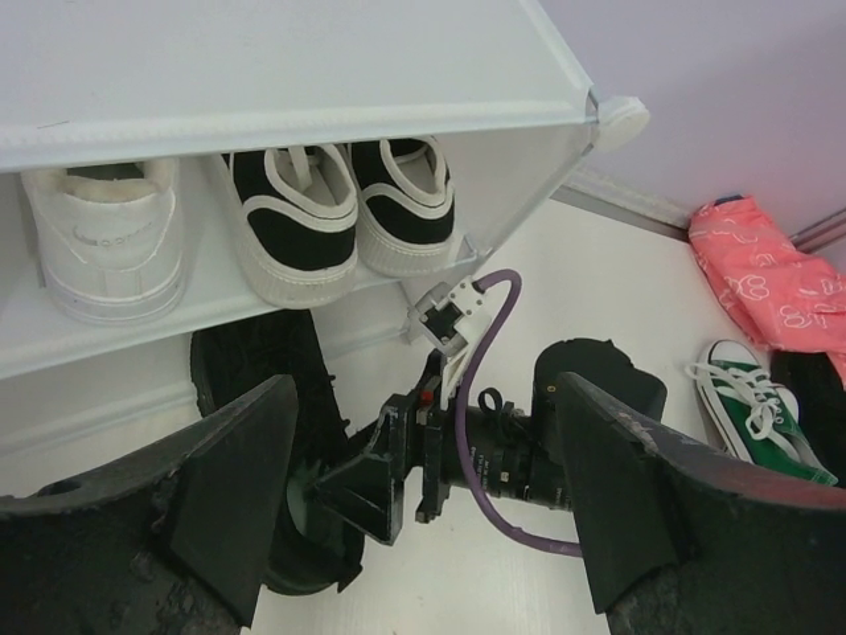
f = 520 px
> Would the black sneaker at pixel x=295, y=201 be in the half of this photo touching the neighbouring image if the neighbour went on the right?
No.
> Which is nearer the left edge of the frame, the white sneaker at pixel x=107, y=218 or the black sneaker at pixel x=295, y=201?
The white sneaker.
> If I widen the canvas only on the side where the white sneaker at pixel x=107, y=218 lies relative to the gripper, do I extend the right or left edge?
Left.
